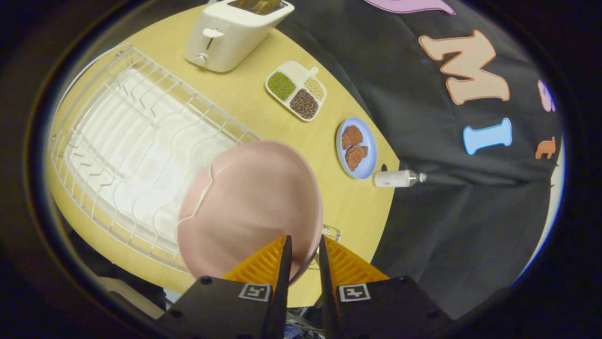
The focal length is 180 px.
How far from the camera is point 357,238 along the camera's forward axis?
1.885ft

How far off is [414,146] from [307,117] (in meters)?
0.663

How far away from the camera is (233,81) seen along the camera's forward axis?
1.142 feet

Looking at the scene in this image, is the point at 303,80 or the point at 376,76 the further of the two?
the point at 376,76

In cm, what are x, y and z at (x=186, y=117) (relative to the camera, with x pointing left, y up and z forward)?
(22.5, 11.6, 28.1)

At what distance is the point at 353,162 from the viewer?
21.47 inches

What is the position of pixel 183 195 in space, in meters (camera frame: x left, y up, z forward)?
(0.218, -0.054, 0.271)

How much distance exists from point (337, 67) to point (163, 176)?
75.0 cm

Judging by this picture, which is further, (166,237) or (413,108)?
(413,108)

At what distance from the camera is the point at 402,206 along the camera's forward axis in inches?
41.86

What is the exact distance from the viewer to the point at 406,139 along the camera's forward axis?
776mm

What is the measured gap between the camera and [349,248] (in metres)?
0.549

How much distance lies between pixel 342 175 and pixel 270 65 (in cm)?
43.1

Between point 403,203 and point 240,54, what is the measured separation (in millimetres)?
1281

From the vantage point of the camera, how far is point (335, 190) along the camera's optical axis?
0.513 m

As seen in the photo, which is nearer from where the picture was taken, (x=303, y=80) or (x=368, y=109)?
(x=303, y=80)

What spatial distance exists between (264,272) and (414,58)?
0.760 meters

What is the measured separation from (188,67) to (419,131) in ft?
3.050

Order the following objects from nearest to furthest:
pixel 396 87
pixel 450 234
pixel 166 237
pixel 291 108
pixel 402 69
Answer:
pixel 166 237 → pixel 291 108 → pixel 402 69 → pixel 396 87 → pixel 450 234

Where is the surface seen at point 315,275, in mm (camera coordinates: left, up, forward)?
(-41, -366, 445)

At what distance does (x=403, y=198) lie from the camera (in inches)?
42.66

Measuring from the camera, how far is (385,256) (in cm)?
91.4

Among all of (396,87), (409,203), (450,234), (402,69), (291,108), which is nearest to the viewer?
(291,108)
